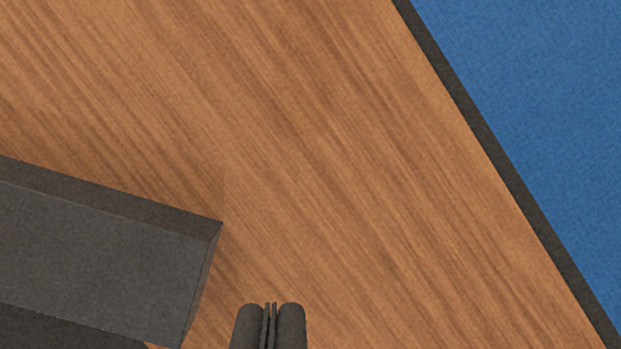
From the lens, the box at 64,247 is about 7 inches away.
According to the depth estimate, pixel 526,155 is 37 inches from the camera.
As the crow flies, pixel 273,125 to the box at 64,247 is 5 inches.
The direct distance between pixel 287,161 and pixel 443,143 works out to 4 inches.
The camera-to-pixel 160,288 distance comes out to 7 inches.
